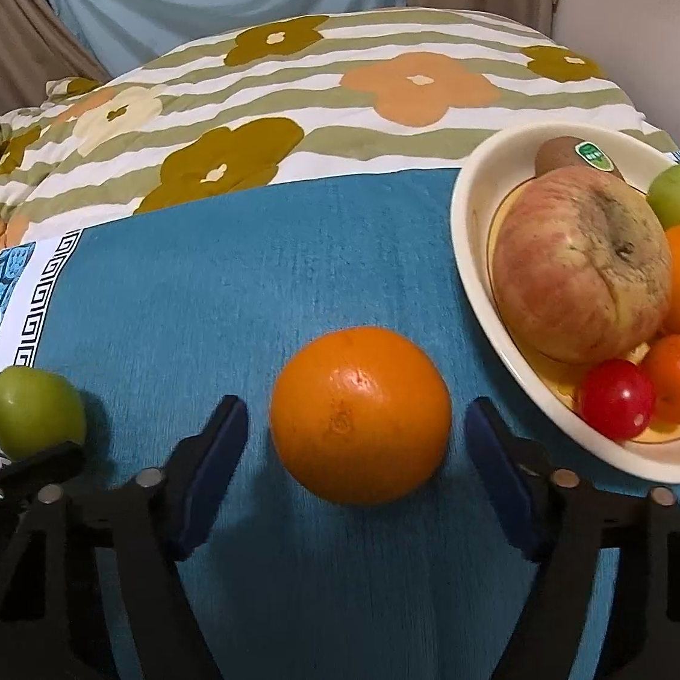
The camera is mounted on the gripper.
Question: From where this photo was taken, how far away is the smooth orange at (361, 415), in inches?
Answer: Roughly 3.8 inches from the viewpoint.

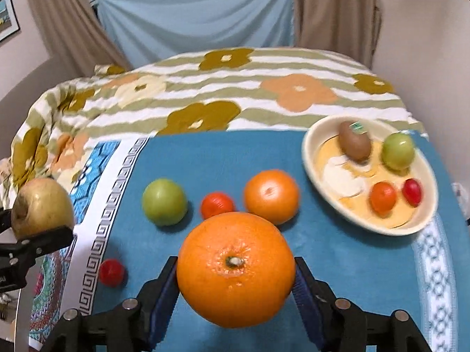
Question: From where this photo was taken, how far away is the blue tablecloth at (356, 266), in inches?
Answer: Roughly 7.7 inches from the viewpoint.

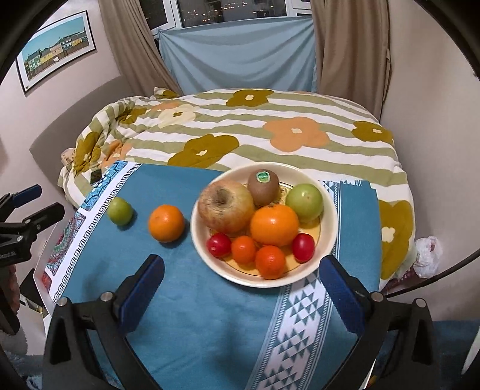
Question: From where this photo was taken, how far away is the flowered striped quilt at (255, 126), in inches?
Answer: Roughly 30.5 inches from the viewpoint.

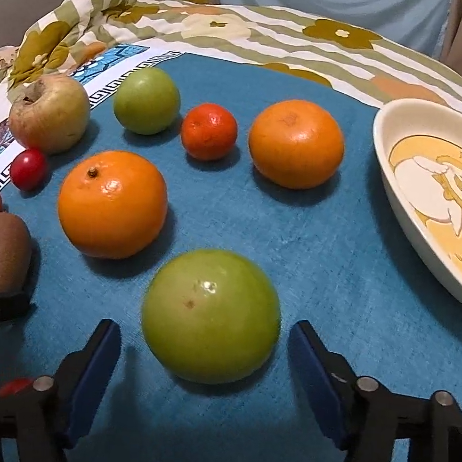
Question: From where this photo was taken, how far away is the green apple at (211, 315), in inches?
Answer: Roughly 3.4 inches from the viewpoint.

